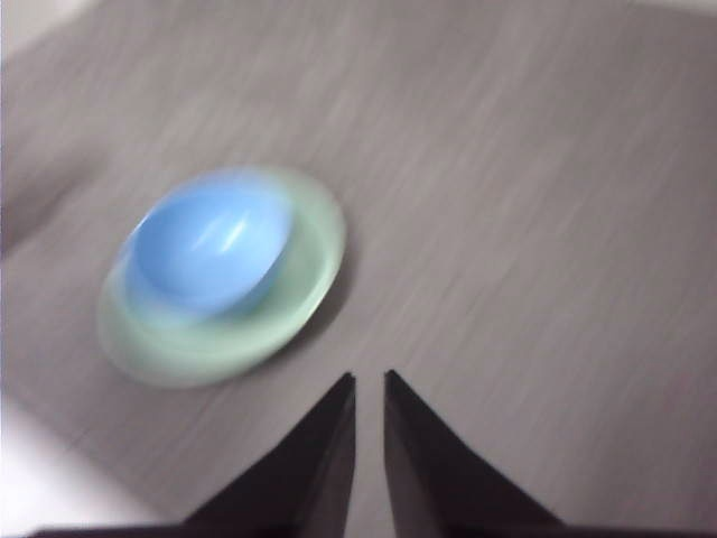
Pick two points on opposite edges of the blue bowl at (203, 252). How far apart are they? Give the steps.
Real size ≈ 13.0 cm
Opposite edges: (125, 248), (286, 241)
Size in the image = √((286 - 125)² + (248 - 241)²) = 161 px
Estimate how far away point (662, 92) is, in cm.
56.0
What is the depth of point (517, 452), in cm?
35.5
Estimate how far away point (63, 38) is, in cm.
75.4
